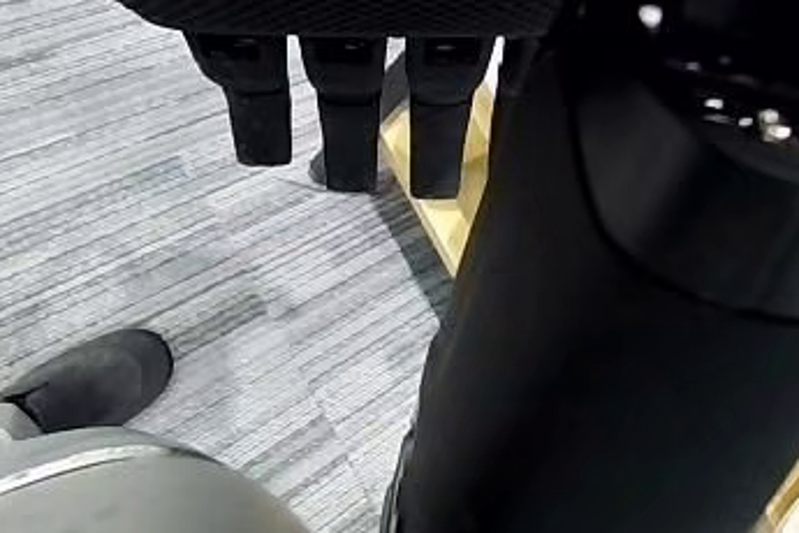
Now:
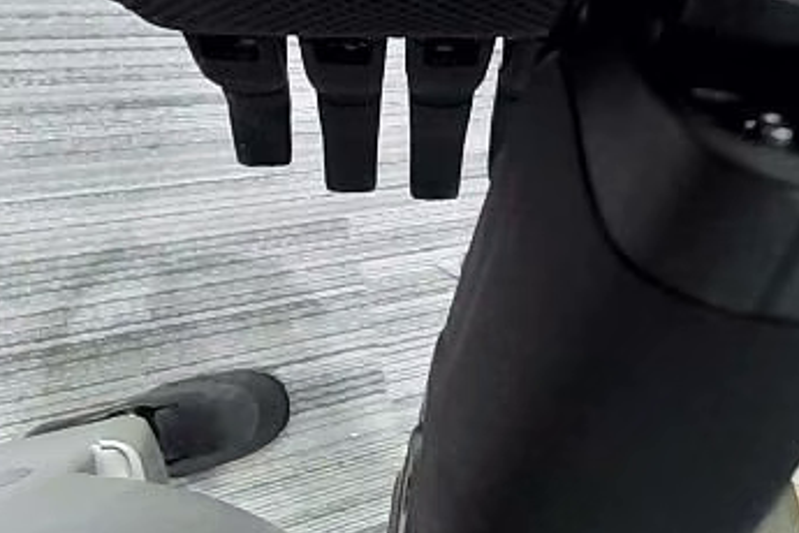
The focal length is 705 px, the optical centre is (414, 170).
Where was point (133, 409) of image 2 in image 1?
out of view
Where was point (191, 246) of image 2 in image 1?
[10, 225]
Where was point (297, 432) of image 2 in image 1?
[179, 372]
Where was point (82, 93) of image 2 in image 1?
out of view
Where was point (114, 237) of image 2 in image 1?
out of view
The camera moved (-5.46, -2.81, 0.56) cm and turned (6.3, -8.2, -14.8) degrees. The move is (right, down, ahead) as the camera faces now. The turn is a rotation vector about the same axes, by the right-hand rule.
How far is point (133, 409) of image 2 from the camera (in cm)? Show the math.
In image 1: out of view, so can't triangulate
Depth ≈ 50.9 cm
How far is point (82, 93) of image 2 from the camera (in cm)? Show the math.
In image 1: out of view, so can't triangulate
Depth ≈ 55.6 cm
